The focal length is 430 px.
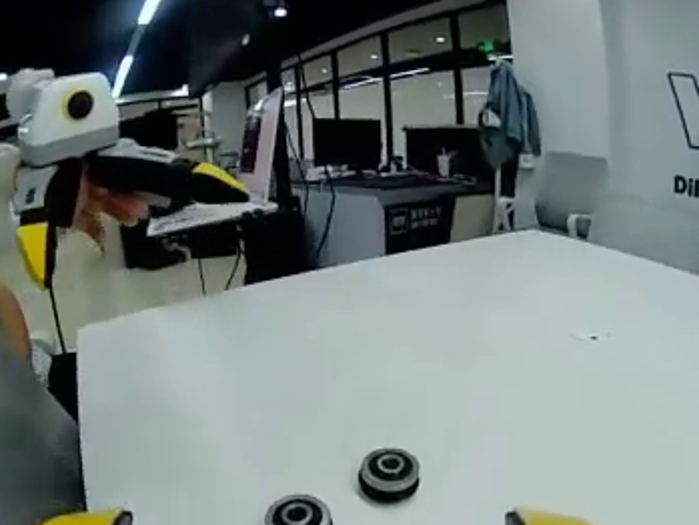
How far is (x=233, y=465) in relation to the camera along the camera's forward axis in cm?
29.3

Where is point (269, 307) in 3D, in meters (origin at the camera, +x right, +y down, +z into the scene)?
(-0.119, 0.066, 0.619)

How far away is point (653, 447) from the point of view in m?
0.28

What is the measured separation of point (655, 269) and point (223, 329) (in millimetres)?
937

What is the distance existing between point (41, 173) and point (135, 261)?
3889 millimetres

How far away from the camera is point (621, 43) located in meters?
1.85

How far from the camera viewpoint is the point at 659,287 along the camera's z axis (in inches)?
27.15

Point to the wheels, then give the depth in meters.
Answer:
(299, 523), 0.217 meters

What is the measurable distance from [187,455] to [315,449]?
0.11m

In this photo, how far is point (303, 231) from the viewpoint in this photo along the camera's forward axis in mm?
2804

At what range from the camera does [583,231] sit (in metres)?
1.90

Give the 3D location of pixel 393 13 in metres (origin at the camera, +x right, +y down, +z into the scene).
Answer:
(0.486, -2.477, 3.658)

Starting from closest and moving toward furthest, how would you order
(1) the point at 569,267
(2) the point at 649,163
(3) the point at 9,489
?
(3) the point at 9,489 < (1) the point at 569,267 < (2) the point at 649,163

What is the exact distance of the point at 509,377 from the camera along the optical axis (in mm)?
412

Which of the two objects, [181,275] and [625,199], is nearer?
[625,199]

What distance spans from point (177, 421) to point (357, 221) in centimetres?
213.9

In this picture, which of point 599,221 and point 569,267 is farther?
point 599,221

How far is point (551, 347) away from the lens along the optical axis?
470 millimetres
